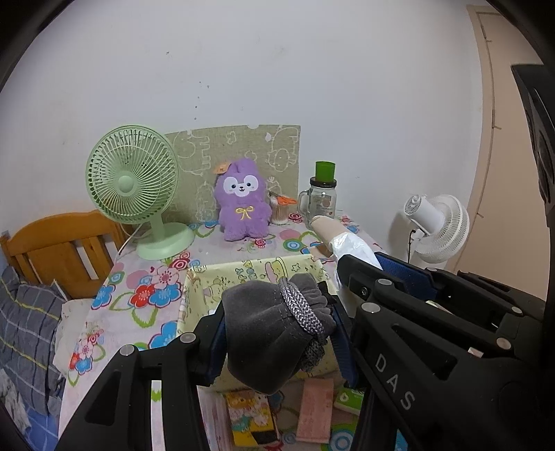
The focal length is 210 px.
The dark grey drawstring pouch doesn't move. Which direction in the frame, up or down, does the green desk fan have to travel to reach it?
down

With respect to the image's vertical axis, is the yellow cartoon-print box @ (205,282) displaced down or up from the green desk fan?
down

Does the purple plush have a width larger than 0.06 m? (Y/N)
Y

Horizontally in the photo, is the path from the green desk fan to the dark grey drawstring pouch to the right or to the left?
right

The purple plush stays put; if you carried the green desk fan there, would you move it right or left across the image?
right

